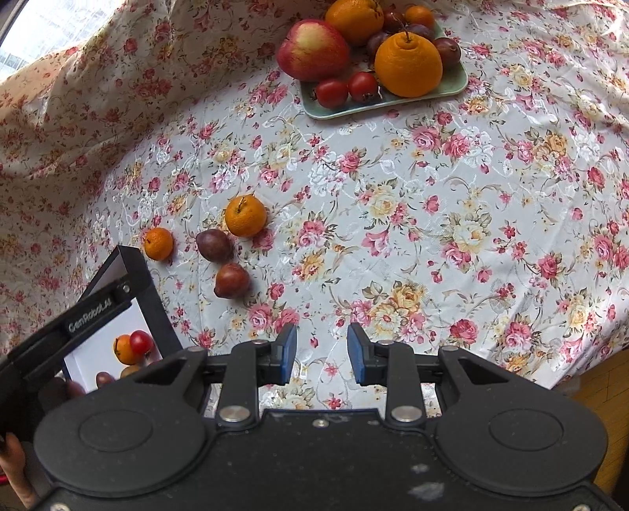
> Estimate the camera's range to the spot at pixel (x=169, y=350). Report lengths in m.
Roughly 0.298 m.
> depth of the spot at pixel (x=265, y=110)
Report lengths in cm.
Roughly 31.9 cm.
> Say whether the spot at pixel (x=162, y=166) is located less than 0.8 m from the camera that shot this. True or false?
True.
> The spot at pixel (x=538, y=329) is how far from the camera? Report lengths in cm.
Roughly 21.5 cm.
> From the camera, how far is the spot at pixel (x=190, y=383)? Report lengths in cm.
Roughly 6.9 cm.
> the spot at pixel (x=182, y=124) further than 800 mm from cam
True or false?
False.
